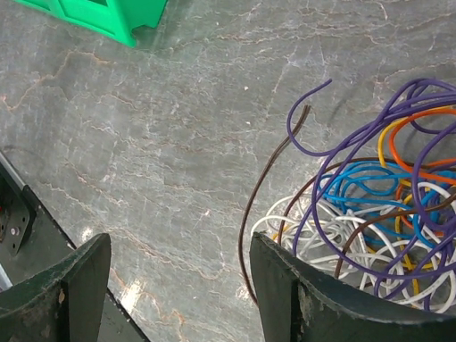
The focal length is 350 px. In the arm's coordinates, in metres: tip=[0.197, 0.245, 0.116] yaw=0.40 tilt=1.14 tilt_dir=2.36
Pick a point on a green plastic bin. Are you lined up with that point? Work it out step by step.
Green plastic bin: pixel (112, 10)
Spot straight below the gripper: (278, 241)
Gap right in the picture ≈ -0.102 m
Gap up in the picture ≈ 0.180 m
Picture right, in the arm's axes = (cos(yaw), sin(yaw)) = (cos(0.40), sin(0.40)) = (0.921, 0.389)
Picture up, in the arm's axes = (-sin(yaw), cos(yaw)) = (-0.389, 0.921)
Move = gap right × picture right + gap up × picture up = -0.102 × (0.921, 0.389) + 0.180 × (-0.389, 0.921) = (-0.164, 0.126) m
Target = tip + move = (0.197, 0.245) + (-0.164, 0.126) = (0.033, 0.371) m
Distance to move = √((-0.164)² + 0.126²) = 0.207 m
Lined up (within 0.02 m)? 0.207 ≥ 0.02, so no
